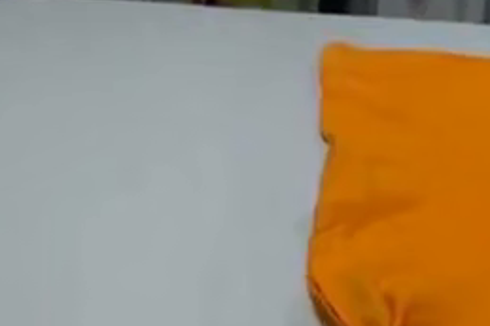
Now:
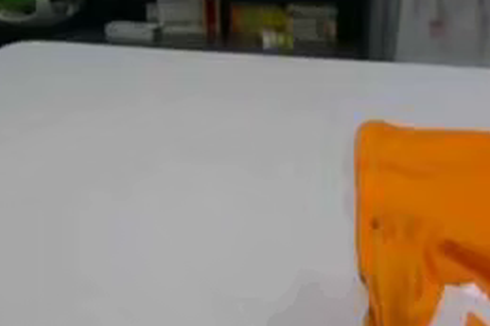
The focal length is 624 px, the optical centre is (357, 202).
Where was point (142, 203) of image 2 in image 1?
[127, 119]
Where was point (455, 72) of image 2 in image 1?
[412, 25]
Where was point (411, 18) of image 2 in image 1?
out of view
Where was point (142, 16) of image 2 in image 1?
out of view
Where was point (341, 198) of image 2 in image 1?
[299, 118]
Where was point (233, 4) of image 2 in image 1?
out of view
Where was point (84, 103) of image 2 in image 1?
[75, 44]
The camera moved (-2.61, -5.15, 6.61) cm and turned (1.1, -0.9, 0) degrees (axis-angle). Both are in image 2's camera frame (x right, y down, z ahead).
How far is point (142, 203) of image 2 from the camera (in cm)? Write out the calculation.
Same point in image 1: (127, 119)
Lens distortion: small
Without the rotation = (127, 119) rotated by (-1.1, 0.9, 0) degrees = (139, 132)
Shift in y = 132 - 203 = -71 px
Pixels from centre = 132 - 202 = -70 px
Depth = (focal length * move down - pixels from centre * move ahead) / shift = (624 * (-5.15) - (-70) * 6.61) / (-71) = (-3213.6 - (-462.7)) / (-71) = -2750.9 / (-71) = 38.7 cm
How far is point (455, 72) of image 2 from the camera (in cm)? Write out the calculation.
Same point in image 1: (412, 25)
Lens distortion: small
Without the rotation = (412, 25) rotated by (-1.1, 0.9, 0) degrees = (422, 38)
Shift in y = 38 - 72 = -34 px
Pixels from centre = 38 - 202 = -164 px
Depth = (focal length * move down - pixels from centre * move ahead) / shift = (624 * (-5.15) - (-164) * 6.61) / (-34) = (-3213.6 - (-1084.04)) / (-34) = -2129.56 / (-34) = 62.6 cm
